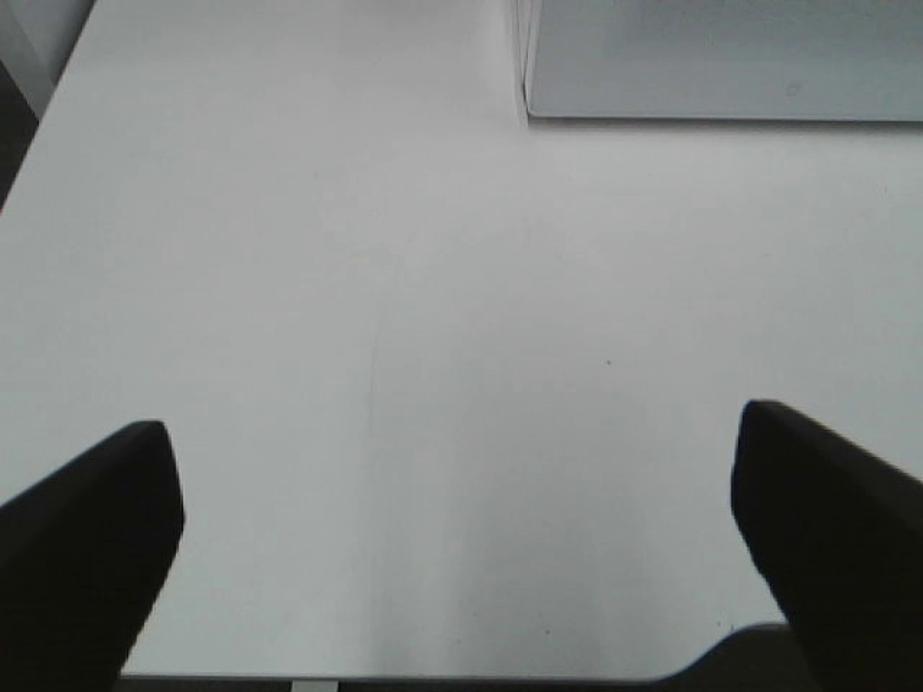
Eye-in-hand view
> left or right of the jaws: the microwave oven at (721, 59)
right
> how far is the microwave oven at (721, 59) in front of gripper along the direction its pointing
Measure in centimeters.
about 38.5 centimeters
